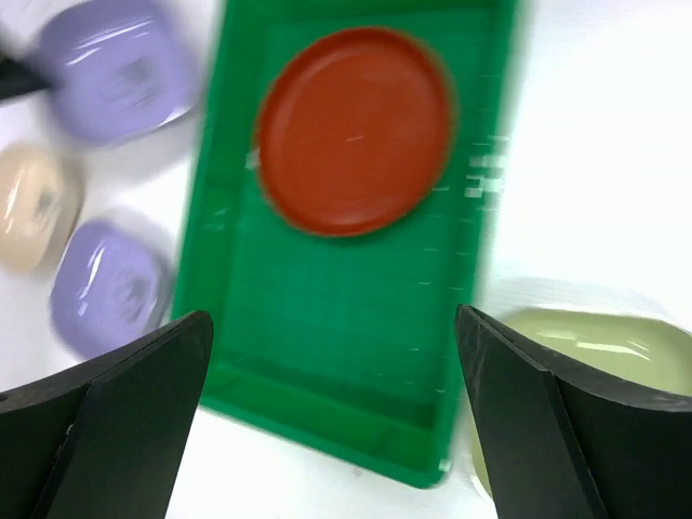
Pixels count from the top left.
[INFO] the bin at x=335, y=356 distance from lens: 0.360 metres
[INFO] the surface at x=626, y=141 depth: 0.290 metres
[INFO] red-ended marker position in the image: Not visible
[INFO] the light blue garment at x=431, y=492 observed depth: Light blue garment not visible
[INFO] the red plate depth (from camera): 0.356 metres
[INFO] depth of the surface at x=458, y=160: 0.328 metres
